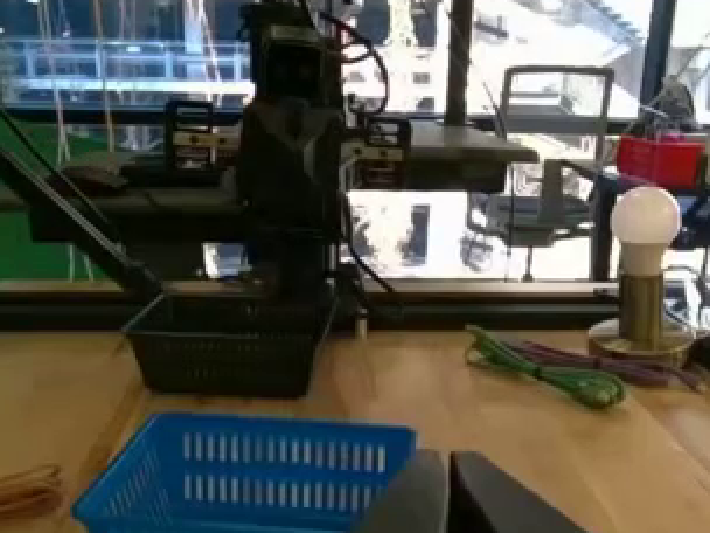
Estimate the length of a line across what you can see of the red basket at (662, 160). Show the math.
Actual size ≈ 26.6 cm
Edges: (617, 159), (698, 163)
Apparent size = √((698 − 617)² + (163 − 159)²) = 81 px
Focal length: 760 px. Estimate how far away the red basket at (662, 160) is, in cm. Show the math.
Depth = focal length × actual size ÷ apparent size = 760 × 26.6 ÷ 81 = 249.6 cm
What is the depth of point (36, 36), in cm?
338.9
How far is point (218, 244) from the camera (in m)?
1.13
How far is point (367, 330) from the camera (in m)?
0.77
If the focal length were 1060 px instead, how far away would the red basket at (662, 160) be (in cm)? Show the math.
Depth = focal length × actual size ÷ apparent size = 1060 × 26.6 ÷ 81 = 348.1 cm
